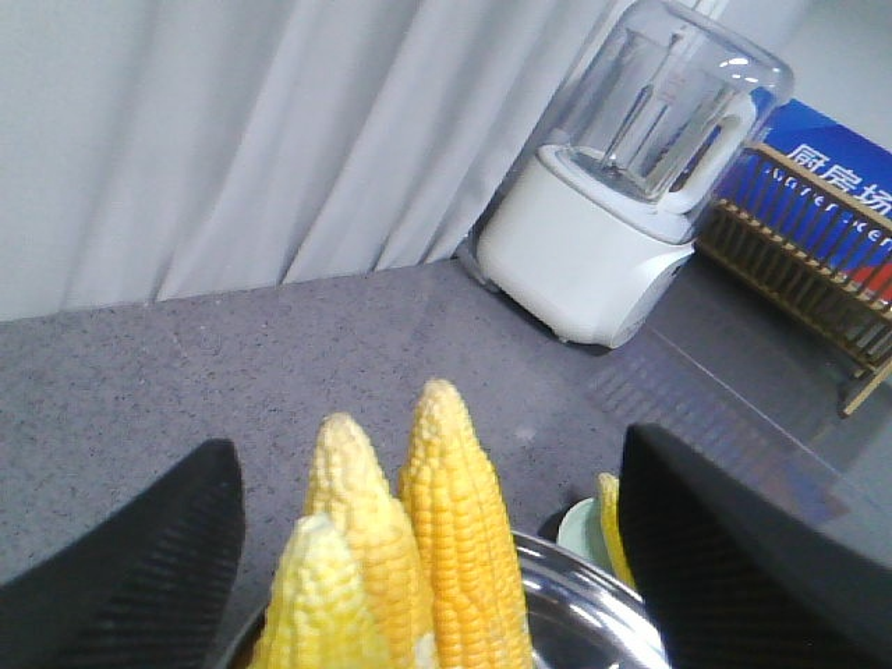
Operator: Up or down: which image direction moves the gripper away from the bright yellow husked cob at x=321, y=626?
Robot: up
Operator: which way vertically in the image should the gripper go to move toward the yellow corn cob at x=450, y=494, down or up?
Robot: down
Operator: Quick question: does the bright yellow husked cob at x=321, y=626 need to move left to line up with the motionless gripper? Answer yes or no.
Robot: no
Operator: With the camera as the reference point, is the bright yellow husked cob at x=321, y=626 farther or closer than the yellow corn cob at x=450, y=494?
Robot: closer
